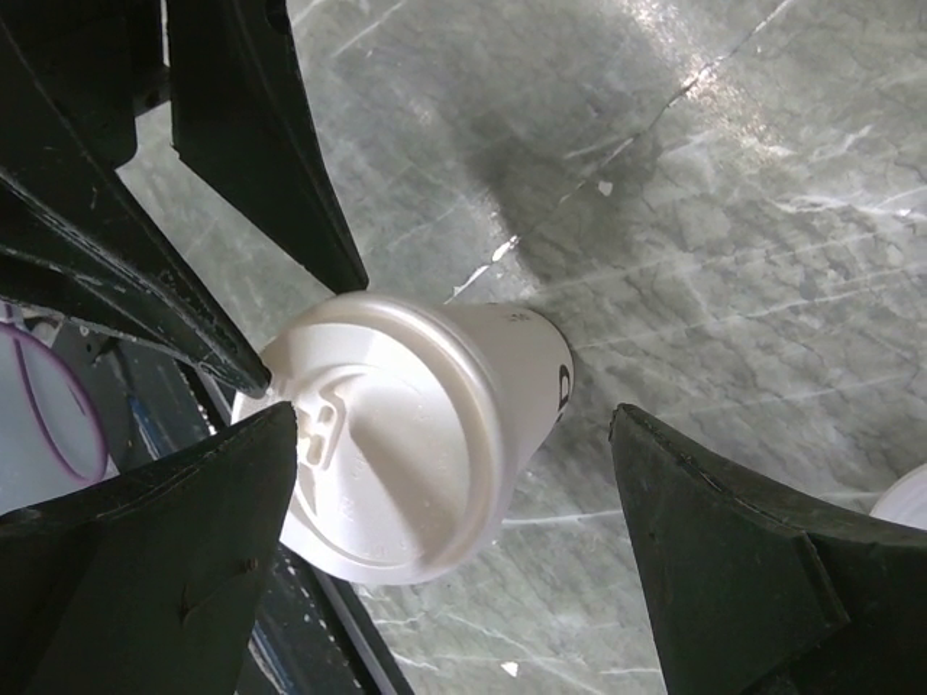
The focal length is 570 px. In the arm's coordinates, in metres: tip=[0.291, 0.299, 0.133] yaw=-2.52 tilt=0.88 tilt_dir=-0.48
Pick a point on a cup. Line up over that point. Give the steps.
Cup: pixel (426, 404)
Going straight down, the gripper lands at: (453, 414)
Offset right in the picture ~ -0.007 m
Offset up in the picture ~ 0.002 m
Picture right, in the arm's axes = (cos(yaw), sin(yaw)) = (cos(-2.52), sin(-2.52)) = (-0.813, -0.582)
Picture up, in the arm's axes = (-sin(yaw), cos(yaw)) = (0.582, -0.813)
Move = offset right * picture right + offset up * picture up = -0.007 * (-0.813, -0.582) + 0.002 * (0.582, -0.813) = (0.007, 0.002) m
New position = tip + move = (0.291, 0.299) + (0.007, 0.002) = (0.298, 0.301) m
Length of the move = sqrt(0.007**2 + 0.002**2) = 0.007 m
Lined up before moving (within 0.02 m)? 0.007 < 0.02, so yes
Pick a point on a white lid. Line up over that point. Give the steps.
White lid: pixel (903, 506)
Going straight down, the gripper lands at: (453, 414)
Offset right in the picture ~ 0.114 m
Offset up in the picture ~ -0.041 m
Picture right, in the arm's axes = (cos(yaw), sin(yaw)) = (cos(-2.52), sin(-2.52)) = (-0.813, -0.582)
Picture up, in the arm's axes = (-sin(yaw), cos(yaw)) = (0.582, -0.813)
Move = offset right * picture right + offset up * picture up = 0.114 * (-0.813, -0.582) + (-0.041) * (0.582, -0.813) = (-0.117, -0.033) m
New position = tip + move = (0.291, 0.299) + (-0.117, -0.033) = (0.174, 0.266) m
Length of the move = sqrt((-0.117)**2 + (-0.033)**2) = 0.122 m
Lined up before moving (within 0.02 m)? 0.122 >= 0.02, so no
